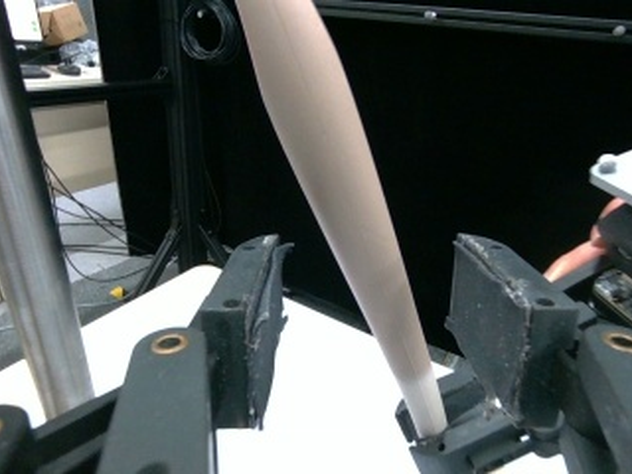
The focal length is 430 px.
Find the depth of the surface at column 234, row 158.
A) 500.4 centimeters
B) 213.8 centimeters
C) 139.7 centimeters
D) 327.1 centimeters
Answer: C
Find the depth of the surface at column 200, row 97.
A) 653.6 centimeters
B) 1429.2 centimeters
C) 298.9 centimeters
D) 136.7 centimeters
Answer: D
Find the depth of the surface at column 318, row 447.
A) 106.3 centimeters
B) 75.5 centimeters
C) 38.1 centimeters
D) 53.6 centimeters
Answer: C
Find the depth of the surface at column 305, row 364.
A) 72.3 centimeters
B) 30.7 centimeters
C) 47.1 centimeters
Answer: C
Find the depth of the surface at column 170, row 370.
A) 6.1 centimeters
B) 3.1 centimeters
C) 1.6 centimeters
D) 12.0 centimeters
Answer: A
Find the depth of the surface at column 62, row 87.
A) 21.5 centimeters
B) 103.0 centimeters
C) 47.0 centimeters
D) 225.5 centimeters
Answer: B
